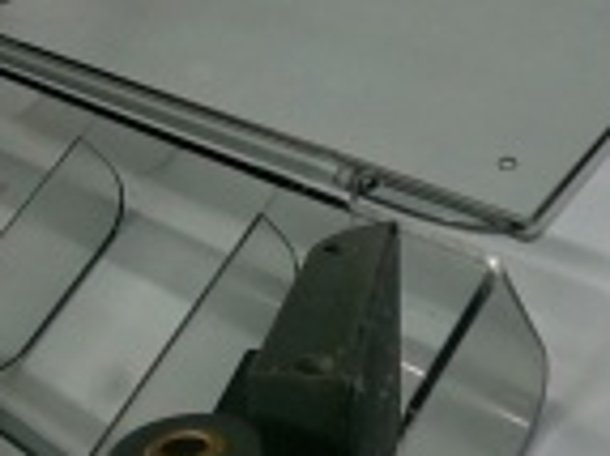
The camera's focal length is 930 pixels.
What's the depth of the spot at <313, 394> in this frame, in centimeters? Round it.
7 centimeters
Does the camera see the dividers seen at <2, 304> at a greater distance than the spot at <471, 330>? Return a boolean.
True
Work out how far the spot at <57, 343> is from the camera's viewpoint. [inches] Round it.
9 inches
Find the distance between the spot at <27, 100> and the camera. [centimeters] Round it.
23 centimeters
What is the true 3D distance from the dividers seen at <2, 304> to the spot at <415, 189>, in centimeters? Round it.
13 centimeters
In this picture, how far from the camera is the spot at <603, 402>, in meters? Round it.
0.16 meters
